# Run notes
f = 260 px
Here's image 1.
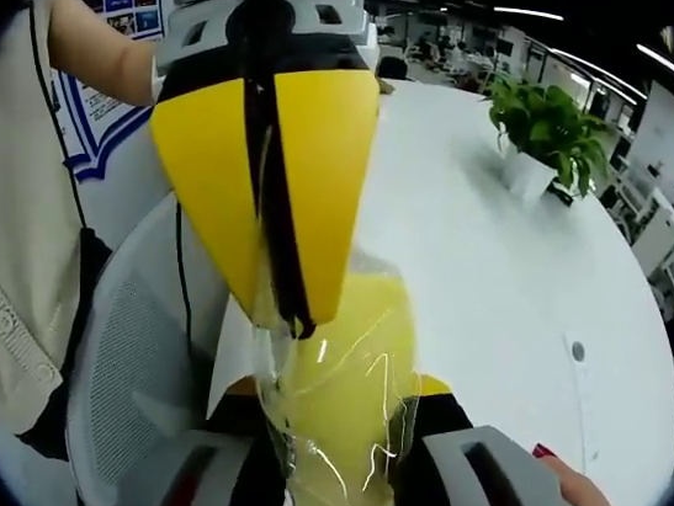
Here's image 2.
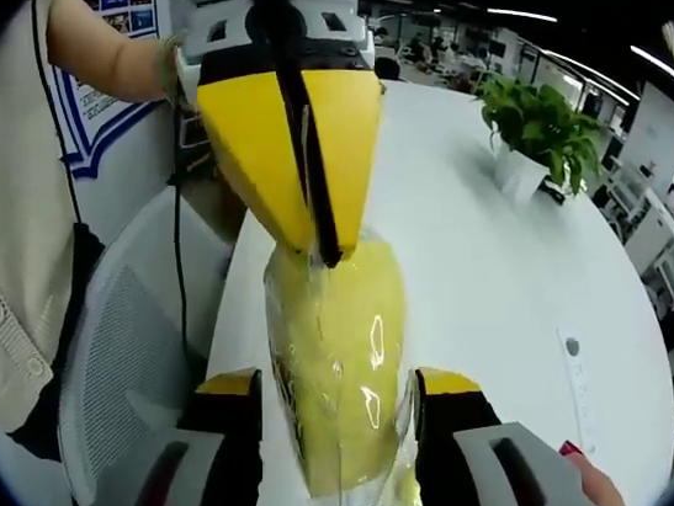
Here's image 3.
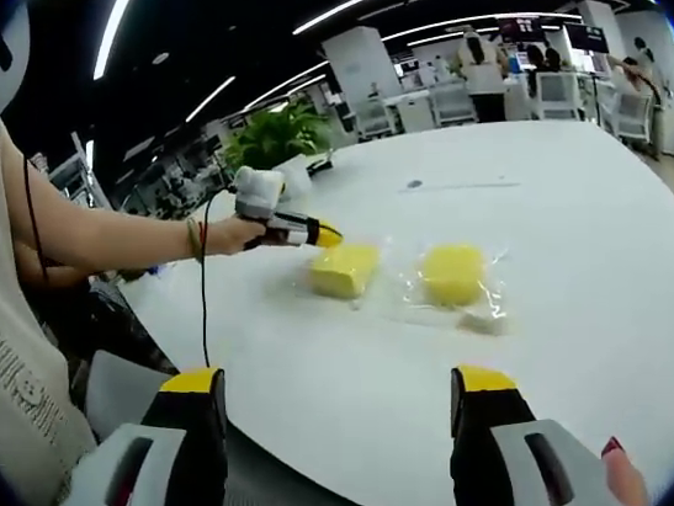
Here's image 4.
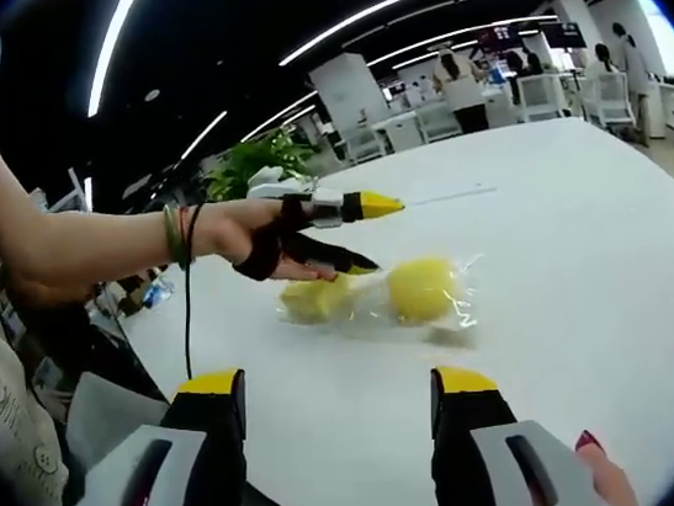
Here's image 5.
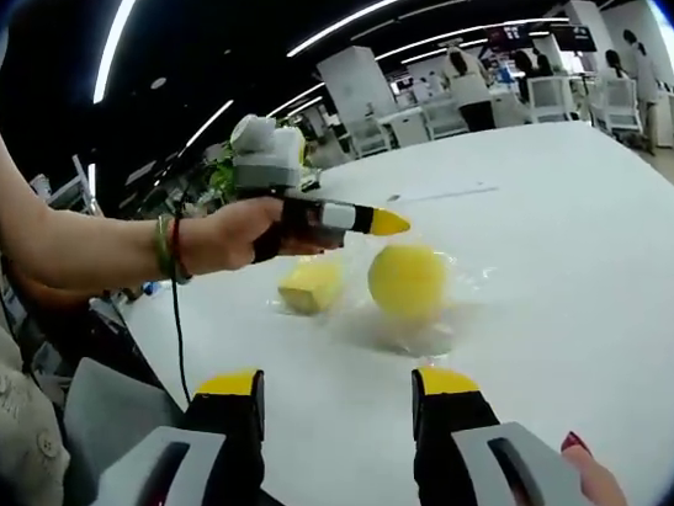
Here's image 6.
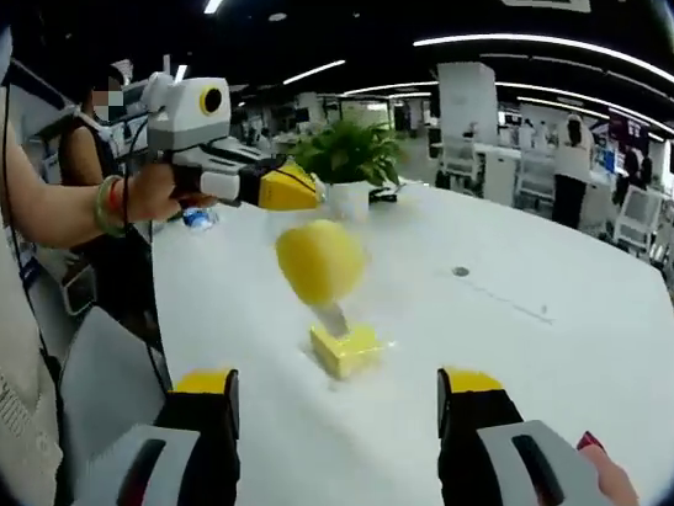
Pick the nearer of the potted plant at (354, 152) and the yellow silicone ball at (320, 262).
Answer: the yellow silicone ball
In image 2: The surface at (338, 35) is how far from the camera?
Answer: around 6.3 centimeters
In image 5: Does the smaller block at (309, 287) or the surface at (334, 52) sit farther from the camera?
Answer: the surface at (334, 52)
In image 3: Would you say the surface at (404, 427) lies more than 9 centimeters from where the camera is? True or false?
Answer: true
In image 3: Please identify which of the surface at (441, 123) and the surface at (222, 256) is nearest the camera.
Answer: the surface at (222, 256)
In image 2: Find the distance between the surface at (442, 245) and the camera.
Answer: around 44.5 centimeters
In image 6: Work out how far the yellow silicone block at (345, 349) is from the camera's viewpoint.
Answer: around 34.0 centimeters
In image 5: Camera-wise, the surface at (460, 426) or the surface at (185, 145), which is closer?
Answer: the surface at (460, 426)
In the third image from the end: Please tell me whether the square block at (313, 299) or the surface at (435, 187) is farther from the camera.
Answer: the surface at (435, 187)
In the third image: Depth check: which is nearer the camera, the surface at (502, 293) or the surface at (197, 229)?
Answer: the surface at (502, 293)
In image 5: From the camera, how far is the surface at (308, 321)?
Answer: around 35.5 centimeters
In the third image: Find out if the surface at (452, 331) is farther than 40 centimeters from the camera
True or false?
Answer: false
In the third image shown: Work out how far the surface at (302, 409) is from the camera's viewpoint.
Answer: around 25.0 centimeters
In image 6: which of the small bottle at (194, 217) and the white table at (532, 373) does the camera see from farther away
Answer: the small bottle
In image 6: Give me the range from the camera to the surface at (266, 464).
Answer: around 22.4 centimeters
